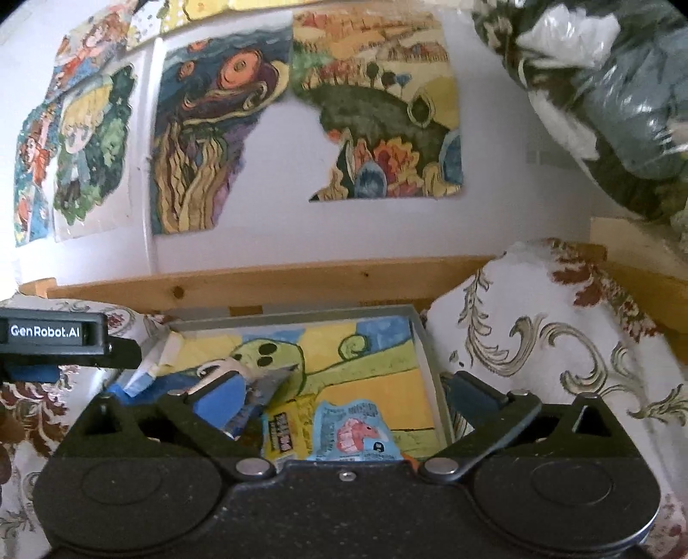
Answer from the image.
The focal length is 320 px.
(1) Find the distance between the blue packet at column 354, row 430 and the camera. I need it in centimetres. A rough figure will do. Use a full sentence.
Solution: From where the picture was taken, the blue packet at column 354, row 430 is about 23 cm away.
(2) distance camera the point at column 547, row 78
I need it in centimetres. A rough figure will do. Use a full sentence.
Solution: The point at column 547, row 78 has a depth from the camera of 25 cm.
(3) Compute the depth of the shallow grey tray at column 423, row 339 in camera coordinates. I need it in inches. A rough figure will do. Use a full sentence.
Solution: In this image, the depth of the shallow grey tray at column 423, row 339 is roughly 13 in.
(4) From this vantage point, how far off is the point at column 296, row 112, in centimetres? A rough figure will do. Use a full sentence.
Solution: Looking through the camera, the point at column 296, row 112 is about 44 cm away.
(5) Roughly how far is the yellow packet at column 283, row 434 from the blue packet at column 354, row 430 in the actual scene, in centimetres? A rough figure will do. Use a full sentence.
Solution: As the crow flies, the yellow packet at column 283, row 434 to the blue packet at column 354, row 430 is 6 cm.
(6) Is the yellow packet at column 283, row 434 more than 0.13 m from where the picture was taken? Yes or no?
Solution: yes
